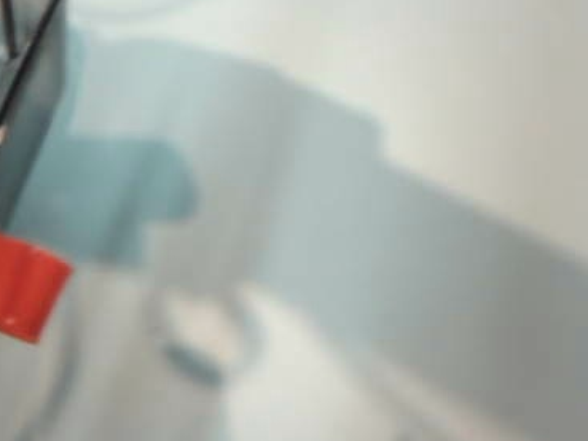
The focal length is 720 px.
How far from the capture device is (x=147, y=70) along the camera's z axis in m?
0.236

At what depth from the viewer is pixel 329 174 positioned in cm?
24.0

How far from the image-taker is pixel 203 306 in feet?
0.693

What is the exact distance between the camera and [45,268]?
0.406 ft

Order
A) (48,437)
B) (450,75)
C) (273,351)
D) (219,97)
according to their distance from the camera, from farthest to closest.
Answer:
(450,75) → (219,97) → (273,351) → (48,437)

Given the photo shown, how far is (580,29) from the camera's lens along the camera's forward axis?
0.296m

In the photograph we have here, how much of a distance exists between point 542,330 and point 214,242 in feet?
0.355

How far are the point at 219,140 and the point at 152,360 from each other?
7.4cm

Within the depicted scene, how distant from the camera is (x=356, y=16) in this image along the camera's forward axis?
268mm

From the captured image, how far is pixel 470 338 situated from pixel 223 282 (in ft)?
0.260

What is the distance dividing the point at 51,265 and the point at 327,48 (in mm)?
161

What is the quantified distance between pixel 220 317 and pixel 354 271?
46 millimetres

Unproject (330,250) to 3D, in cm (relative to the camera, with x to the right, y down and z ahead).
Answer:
(1.1, 1.0, 23.0)

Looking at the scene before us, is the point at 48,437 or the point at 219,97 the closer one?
the point at 48,437

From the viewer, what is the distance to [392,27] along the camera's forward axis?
10.67 inches

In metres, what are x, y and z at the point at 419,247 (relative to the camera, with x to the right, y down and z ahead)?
(0.040, 0.009, 0.239)

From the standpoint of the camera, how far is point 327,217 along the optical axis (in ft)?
0.767

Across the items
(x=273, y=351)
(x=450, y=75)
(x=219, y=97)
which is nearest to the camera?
(x=273, y=351)

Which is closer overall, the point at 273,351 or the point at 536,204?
the point at 273,351

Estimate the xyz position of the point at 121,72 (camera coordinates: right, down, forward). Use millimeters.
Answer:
(-56, -49, 233)

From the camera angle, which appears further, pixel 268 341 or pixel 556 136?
pixel 556 136

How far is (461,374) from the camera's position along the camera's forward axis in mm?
226

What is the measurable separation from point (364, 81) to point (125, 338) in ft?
0.405
